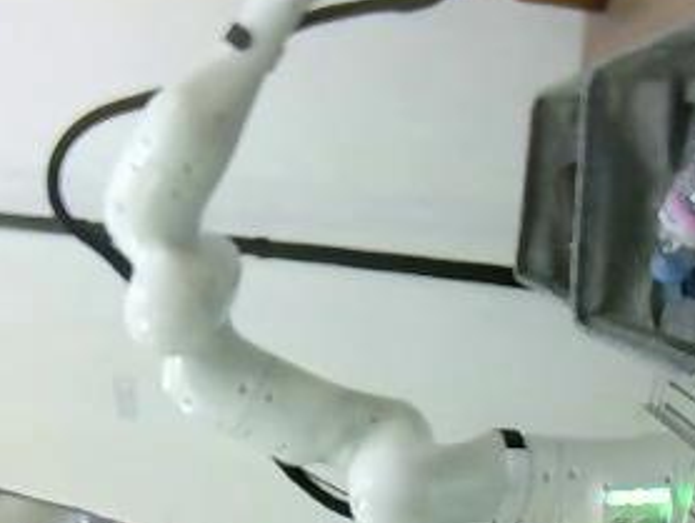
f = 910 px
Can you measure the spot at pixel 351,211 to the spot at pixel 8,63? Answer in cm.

Somewhere around 67 centimeters.

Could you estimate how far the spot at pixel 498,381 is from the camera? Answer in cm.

It's 160 centimeters away.

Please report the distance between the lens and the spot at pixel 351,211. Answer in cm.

Maybe 154 centimeters.

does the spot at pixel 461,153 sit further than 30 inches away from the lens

yes

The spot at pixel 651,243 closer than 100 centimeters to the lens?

yes

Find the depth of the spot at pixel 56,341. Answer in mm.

The camera is 1703 millimeters from the spot at pixel 56,341.

